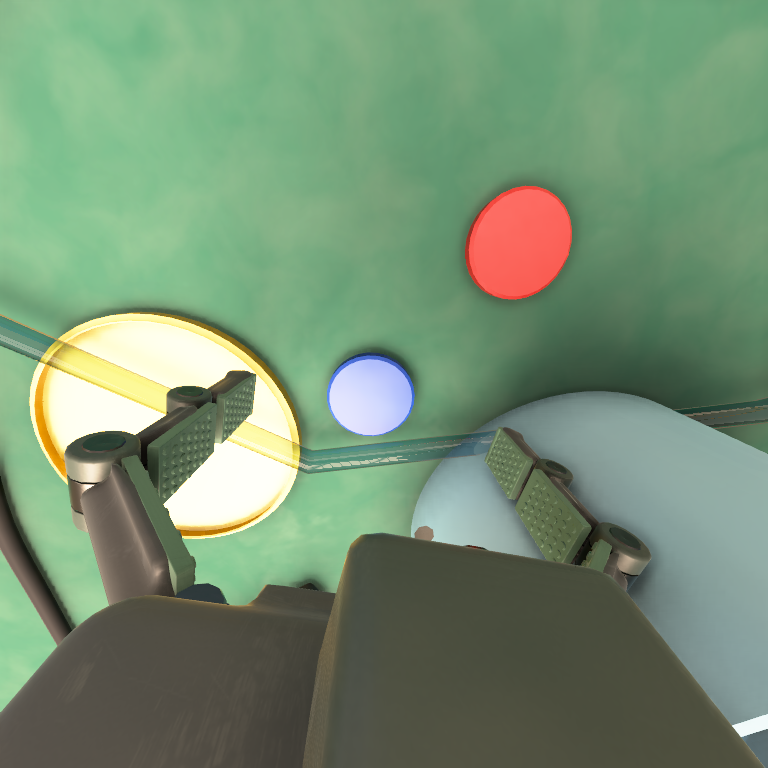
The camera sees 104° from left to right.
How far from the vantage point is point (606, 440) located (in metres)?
0.162

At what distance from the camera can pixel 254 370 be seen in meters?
0.192

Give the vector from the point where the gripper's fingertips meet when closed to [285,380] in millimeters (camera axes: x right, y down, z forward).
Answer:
(-65, -23, 35)

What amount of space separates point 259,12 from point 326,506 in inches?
11.67

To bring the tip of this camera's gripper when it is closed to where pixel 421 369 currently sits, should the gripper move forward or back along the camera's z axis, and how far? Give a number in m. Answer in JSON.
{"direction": "forward", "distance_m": 0.036}

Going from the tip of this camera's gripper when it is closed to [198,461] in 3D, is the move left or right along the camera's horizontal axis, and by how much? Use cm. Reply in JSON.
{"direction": "left", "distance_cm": 6.8}

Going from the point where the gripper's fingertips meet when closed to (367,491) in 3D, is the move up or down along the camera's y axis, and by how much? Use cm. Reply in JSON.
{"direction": "down", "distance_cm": 6.7}

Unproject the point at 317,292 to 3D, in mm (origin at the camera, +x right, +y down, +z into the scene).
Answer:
(-42, -57, 187)

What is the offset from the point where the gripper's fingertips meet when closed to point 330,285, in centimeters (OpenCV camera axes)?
(-3.0, -8.2, 1.5)

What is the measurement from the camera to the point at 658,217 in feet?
0.584

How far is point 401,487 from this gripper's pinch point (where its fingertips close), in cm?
9.7

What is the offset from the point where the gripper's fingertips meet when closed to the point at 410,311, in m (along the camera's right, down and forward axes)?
(0.021, -0.067, 0.022)

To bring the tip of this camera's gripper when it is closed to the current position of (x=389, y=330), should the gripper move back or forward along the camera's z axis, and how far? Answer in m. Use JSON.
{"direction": "forward", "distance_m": 0.026}

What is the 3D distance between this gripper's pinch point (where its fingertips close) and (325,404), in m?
0.058

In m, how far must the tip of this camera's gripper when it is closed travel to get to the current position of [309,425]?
0.071

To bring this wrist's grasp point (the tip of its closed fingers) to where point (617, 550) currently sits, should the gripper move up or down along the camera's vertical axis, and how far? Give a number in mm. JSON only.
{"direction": "down", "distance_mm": 34}

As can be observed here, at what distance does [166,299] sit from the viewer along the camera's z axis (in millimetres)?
185

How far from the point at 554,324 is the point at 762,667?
0.546 feet

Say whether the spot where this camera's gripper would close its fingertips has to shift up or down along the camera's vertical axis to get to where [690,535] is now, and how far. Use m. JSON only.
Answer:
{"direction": "down", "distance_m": 0.035}

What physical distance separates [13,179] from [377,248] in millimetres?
199
